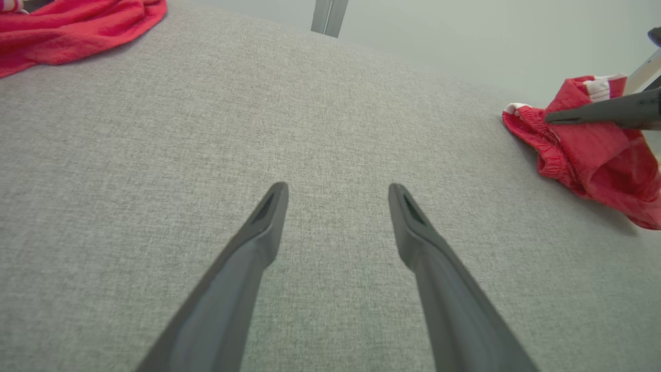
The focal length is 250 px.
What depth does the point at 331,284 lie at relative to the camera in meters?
0.131

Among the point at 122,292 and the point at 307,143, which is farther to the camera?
the point at 307,143

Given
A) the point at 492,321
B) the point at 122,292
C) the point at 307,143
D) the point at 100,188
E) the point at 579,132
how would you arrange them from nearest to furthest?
the point at 492,321 → the point at 122,292 → the point at 100,188 → the point at 307,143 → the point at 579,132

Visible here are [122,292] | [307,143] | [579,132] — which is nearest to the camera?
[122,292]

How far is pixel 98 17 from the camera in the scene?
0.202 metres

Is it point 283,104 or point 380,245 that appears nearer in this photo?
point 380,245

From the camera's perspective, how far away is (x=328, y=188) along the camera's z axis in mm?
165

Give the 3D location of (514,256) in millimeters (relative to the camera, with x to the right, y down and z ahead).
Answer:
(131, 56, 173)

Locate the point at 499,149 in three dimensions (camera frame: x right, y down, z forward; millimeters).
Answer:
(177, -30, 257)

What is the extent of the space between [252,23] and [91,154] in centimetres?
24.6

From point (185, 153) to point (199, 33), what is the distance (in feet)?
0.548

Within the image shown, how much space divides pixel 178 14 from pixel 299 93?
18.7 cm

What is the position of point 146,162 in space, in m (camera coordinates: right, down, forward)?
(-0.105, -0.009, 0.142)

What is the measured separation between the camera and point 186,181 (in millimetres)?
142

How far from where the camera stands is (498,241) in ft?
0.582

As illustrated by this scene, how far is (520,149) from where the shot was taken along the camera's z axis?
0.889 ft

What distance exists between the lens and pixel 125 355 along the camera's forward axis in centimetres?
9.4

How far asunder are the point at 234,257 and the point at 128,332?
2.90 inches

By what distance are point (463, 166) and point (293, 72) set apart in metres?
0.180

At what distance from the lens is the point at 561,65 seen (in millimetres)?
731

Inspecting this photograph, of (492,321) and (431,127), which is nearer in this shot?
(492,321)

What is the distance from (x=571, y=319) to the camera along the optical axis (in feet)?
0.518

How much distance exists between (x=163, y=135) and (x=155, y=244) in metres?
0.073
